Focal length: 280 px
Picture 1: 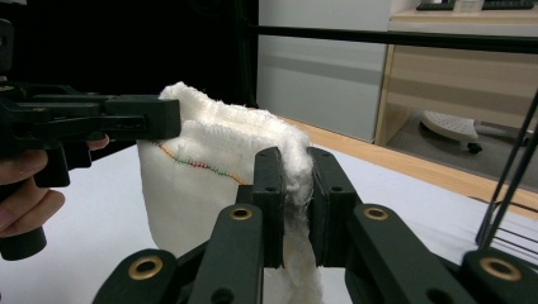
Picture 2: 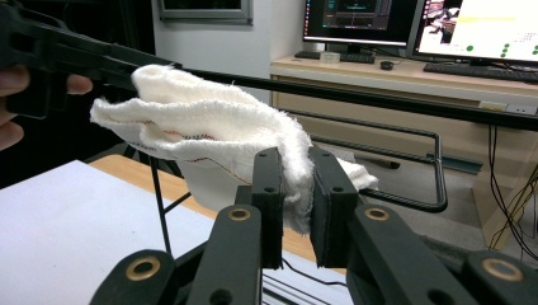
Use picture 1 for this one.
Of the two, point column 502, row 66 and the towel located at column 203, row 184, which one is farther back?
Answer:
point column 502, row 66
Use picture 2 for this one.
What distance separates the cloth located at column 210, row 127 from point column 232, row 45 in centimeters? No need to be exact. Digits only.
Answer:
148
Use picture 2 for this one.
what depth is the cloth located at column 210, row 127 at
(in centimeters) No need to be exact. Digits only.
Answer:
13
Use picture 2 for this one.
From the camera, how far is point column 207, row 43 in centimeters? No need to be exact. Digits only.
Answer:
156
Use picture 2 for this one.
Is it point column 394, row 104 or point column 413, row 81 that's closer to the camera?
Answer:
point column 394, row 104
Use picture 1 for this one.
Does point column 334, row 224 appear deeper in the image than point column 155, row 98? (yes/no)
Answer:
No.
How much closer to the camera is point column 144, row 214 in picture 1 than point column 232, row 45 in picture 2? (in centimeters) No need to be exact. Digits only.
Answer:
110
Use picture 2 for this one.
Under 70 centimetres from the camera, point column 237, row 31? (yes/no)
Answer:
No.
